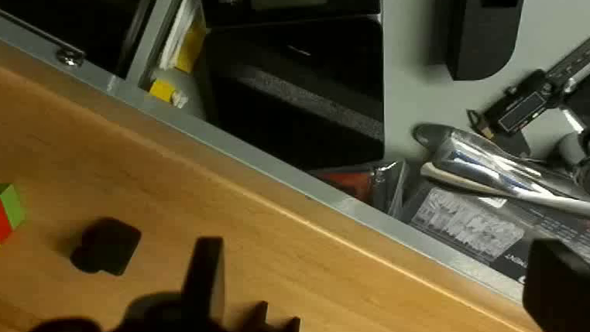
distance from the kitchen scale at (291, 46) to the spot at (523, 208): 26.7 centimeters
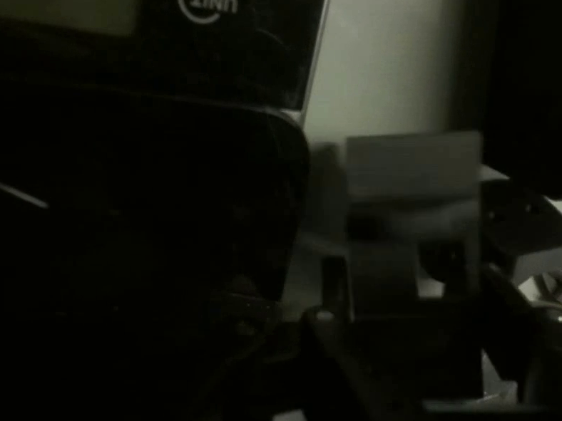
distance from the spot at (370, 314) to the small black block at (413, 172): 4.2 centimeters
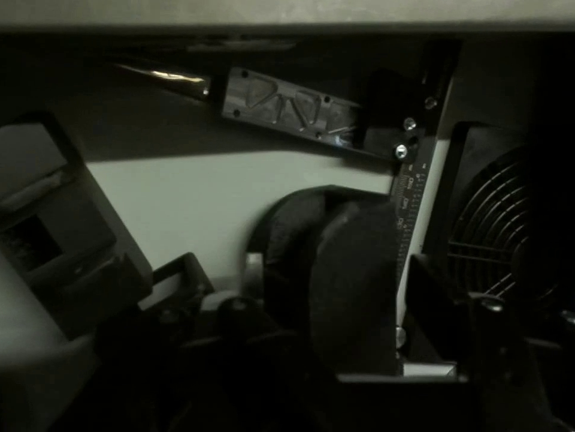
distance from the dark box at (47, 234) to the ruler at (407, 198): 16.0 centimeters
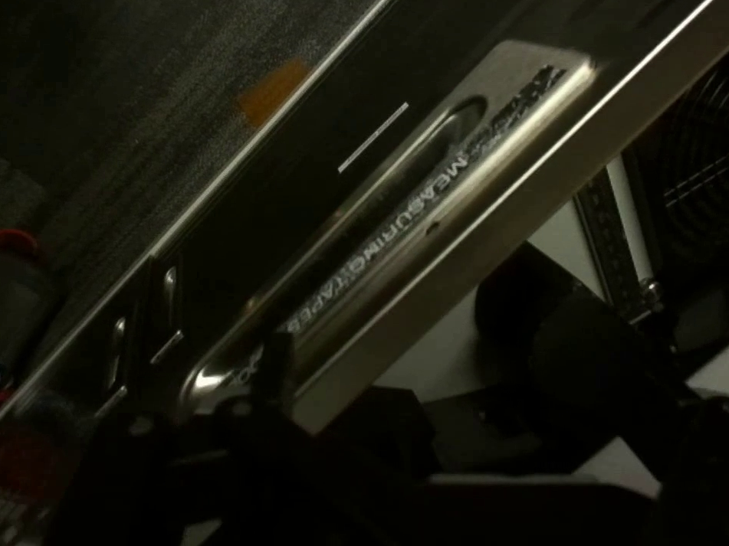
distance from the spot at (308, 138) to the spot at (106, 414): 39.3 centimeters
